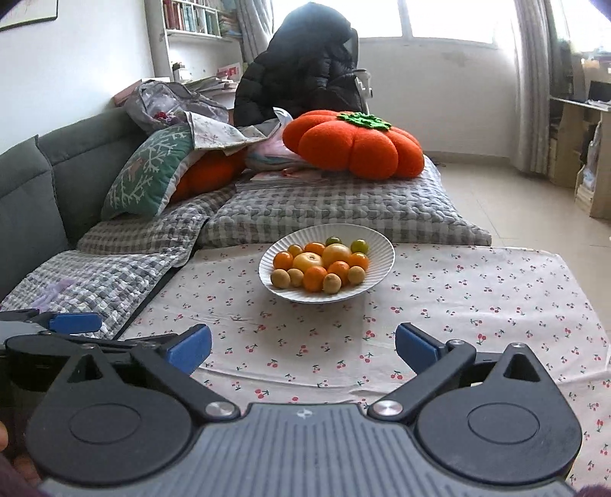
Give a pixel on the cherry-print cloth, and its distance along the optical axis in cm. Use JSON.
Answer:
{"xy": [458, 294], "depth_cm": 38.2}

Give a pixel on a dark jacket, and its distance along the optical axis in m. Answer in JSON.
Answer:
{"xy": [305, 73], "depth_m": 1.141}

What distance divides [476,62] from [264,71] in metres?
1.741

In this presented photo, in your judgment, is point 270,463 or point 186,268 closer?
point 270,463

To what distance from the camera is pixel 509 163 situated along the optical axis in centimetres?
186.5

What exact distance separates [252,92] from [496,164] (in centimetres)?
207.9

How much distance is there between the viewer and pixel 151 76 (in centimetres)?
124.6

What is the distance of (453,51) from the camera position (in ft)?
5.133

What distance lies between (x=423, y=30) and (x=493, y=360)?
2.554m

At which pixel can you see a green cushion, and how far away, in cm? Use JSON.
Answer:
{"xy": [148, 172], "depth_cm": 62.0}

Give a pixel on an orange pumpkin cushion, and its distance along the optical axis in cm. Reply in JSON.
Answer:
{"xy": [355, 149], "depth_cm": 57.6}

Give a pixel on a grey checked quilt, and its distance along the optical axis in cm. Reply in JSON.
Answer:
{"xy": [336, 210], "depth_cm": 54.6}

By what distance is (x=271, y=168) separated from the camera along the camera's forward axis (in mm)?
767

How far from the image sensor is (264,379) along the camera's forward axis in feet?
1.039

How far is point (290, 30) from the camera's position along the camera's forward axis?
1.143m

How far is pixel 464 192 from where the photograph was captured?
157.8 centimetres

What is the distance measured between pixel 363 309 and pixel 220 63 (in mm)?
2414

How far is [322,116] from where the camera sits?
0.650m

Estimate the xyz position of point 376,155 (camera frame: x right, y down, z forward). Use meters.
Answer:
(0.157, -0.223, 0.566)

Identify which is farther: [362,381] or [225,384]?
[225,384]

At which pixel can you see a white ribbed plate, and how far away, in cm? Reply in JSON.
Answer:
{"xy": [381, 244], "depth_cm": 44.8}

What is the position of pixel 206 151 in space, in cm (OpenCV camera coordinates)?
(-27.8, -30.7, 73.6)
